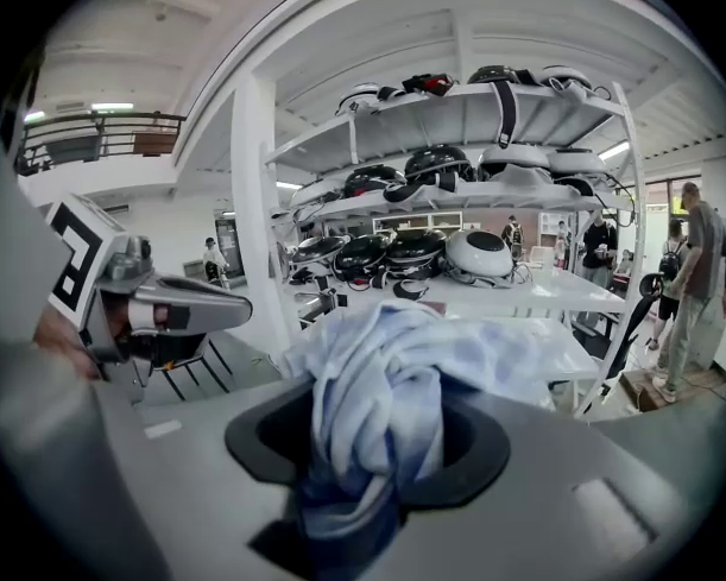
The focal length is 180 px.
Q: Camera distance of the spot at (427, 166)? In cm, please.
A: 59.4 cm
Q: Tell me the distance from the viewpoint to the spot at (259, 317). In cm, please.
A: 127.0 cm
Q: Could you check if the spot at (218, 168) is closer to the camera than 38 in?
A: no
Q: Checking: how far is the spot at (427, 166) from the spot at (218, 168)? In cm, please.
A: 368.1 cm
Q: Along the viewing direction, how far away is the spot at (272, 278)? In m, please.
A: 1.169 m
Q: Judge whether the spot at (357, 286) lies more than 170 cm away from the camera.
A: no
